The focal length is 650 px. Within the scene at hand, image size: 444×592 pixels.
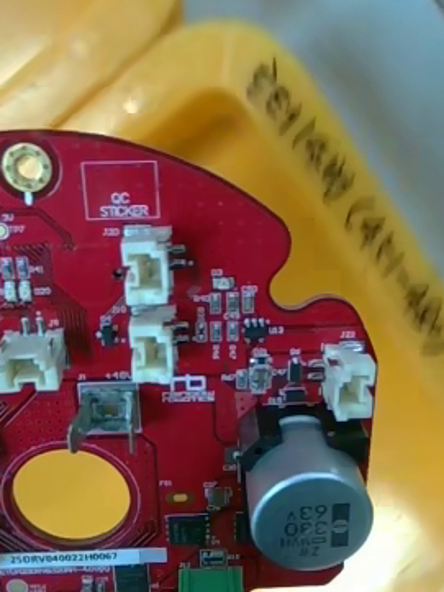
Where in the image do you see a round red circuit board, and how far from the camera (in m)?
(120, 382), 0.094 m

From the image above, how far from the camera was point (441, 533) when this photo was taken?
26.2cm

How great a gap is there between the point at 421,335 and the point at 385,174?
76mm

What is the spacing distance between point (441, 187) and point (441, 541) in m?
0.15

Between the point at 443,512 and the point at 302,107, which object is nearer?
the point at 302,107

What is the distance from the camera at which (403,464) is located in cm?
25.4

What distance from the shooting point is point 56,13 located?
0.21 meters

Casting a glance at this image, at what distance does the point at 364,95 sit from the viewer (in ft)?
0.71

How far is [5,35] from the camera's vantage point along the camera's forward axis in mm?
218

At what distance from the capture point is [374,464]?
25.4 cm

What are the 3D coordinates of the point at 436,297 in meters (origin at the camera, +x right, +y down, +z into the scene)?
(0.055, 0.001, 0.167)

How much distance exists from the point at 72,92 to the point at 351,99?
0.10 m

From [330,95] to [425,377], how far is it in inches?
3.98

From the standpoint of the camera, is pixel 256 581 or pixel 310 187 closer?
pixel 256 581

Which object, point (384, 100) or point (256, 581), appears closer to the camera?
point (256, 581)

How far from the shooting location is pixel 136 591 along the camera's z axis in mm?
108

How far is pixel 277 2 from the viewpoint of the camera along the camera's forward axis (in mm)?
211

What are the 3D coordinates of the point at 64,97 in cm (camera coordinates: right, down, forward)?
(-3.8, -4.8, 15.8)
